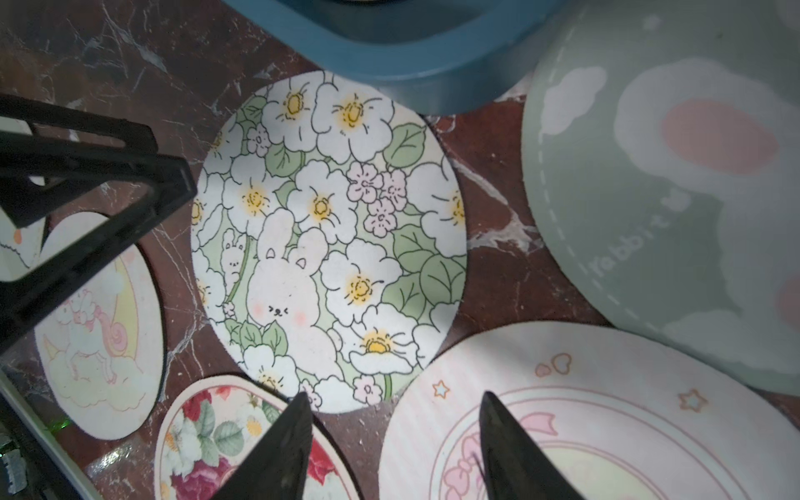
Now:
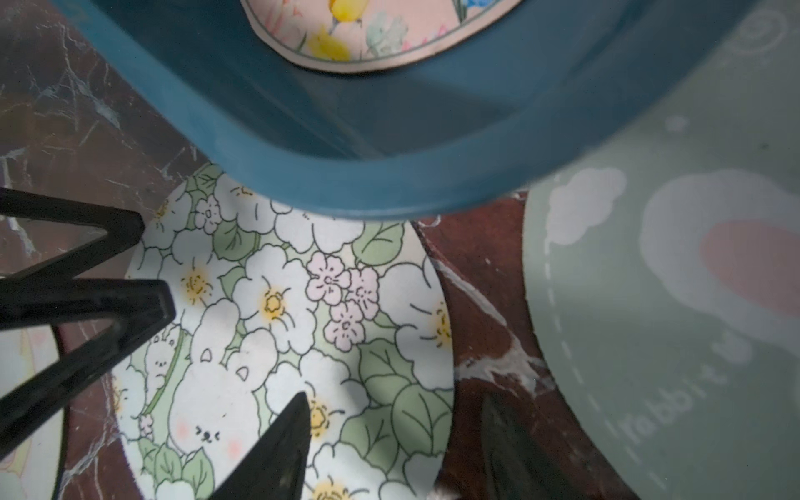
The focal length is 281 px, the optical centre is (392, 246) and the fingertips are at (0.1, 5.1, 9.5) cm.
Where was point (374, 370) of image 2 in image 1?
[405, 248]
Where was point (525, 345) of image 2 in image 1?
[521, 217]
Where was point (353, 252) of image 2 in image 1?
[384, 158]
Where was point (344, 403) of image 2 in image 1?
[383, 275]
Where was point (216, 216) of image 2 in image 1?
[266, 140]
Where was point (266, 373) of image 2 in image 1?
[320, 261]
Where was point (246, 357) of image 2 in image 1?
[303, 250]
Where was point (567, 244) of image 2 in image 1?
[556, 134]
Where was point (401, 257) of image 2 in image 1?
[423, 158]
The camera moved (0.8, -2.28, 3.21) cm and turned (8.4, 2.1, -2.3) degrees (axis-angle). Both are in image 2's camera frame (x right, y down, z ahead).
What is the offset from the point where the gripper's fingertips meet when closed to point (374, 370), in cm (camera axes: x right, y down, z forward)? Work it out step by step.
Same point in image 1: (405, 248)
Lens distortion: small, but non-square pixels can throw off triangulation
Estimated depth ≈ 11.1 cm
Right of the camera ≈ -0.7 cm
Down from the camera ≈ 4.6 cm
Offset = (right, down, depth) − fingertips = (-0.7, 4.6, 11.1) − (0.1, 5.1, 9.5) = (-0.8, -0.5, 1.6) cm
Would the fingertips close on that exact spot? no
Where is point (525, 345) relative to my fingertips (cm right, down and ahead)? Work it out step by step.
Same point in image 1: (521, 217)
Lens distortion: small, but non-square pixels can throw off triangulation
Estimated depth ≈ 9.6 cm
Right of the camera ≈ 4.5 cm
Down from the camera ≈ 3.2 cm
Offset = (right, down, depth) − fingertips = (4.5, 3.2, 9.6) − (0.1, 5.1, 9.5) = (4.4, -1.9, 0.1) cm
Would the fingertips close on that exact spot? maybe
